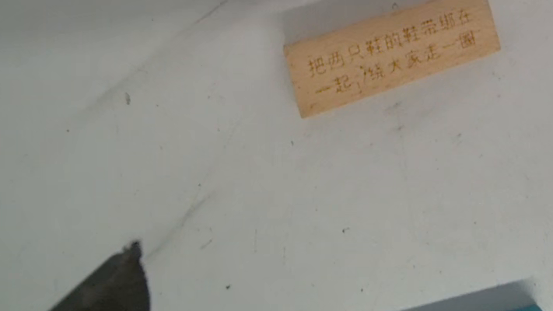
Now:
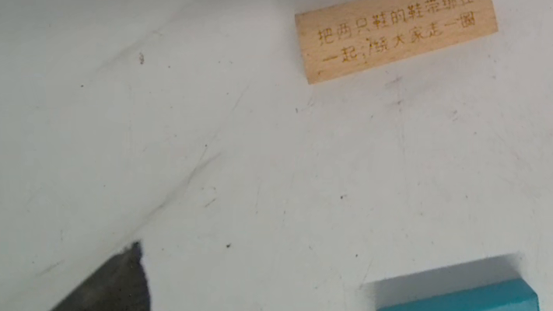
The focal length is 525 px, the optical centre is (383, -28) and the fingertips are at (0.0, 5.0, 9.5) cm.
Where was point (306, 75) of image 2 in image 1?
[299, 108]
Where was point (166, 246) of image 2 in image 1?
[163, 291]
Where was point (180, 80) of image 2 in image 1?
[168, 119]
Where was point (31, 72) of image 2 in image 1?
[15, 119]
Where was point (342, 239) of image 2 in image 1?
[346, 273]
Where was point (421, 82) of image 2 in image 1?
[421, 107]
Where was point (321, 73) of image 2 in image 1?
[314, 106]
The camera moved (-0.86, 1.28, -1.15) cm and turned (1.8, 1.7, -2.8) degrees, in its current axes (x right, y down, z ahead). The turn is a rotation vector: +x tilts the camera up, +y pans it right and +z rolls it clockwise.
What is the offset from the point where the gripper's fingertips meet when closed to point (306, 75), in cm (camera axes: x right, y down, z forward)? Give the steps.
In image 1: (299, 108)
Lens distortion: small
Corrected for the turn = (299, 108) rotated by (-1.8, -1.7, 2.8) degrees = (275, 122)
Shift in y = 122 - 75 = 47 px
Pixels from centre = 122 - (-28) = 150 px
Depth = (focal length × move down - pixels from centre × move ahead) / shift = (525 × 1.28 - 150 × (-1.15)) / 47 = (672 - (-172.5)) / 47 = 844.5 / 47 = 18.0 cm
Right of the camera ≈ -2.6 cm
Down from the camera ≈ 3.3 cm
Offset = (right, down, depth) - fingertips = (-2.6, 3.3, 18.0) - (0.0, 5.0, 9.5) = (-2.6, -1.7, 8.5) cm
Between the fingers? no
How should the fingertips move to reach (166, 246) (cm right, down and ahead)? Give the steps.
In image 1: (163, 291)
Lens distortion: small
Corrected for the turn = (163, 291) rotated by (-1.8, -1.7, 2.8) degrees = (124, 307)
Shift in y = 307 - 246 = 61 px
Pixels from centre = 307 - (-28) = 335 px
Depth = (focal length × move down - pixels from centre × move ahead) / shift = (525 × 1.28 - 335 × (-1.15)) / 61 = (672 - (-385.25)) / 61 = 1057.25 / 61 = 17.3 cm
Right of the camera ≈ -7.3 cm
Down from the camera ≈ 8.5 cm
Offset = (right, down, depth) - fingertips = (-7.3, 8.5, 17.3) - (0.0, 5.0, 9.5) = (-7.3, 3.5, 7.8) cm
Between the fingers? no
